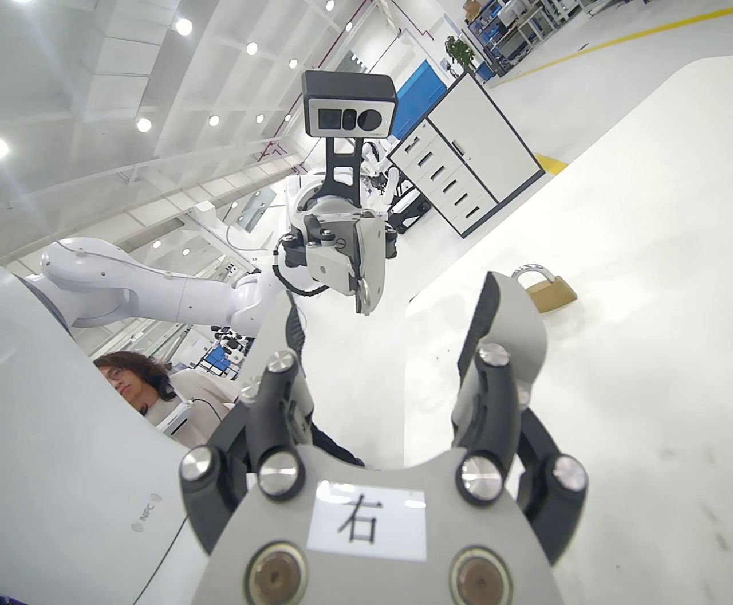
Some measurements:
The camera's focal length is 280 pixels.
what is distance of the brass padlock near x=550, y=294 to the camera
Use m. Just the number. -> 0.27
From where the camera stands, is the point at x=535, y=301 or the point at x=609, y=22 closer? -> point at x=535, y=301
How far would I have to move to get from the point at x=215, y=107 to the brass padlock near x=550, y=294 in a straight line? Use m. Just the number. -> 5.62
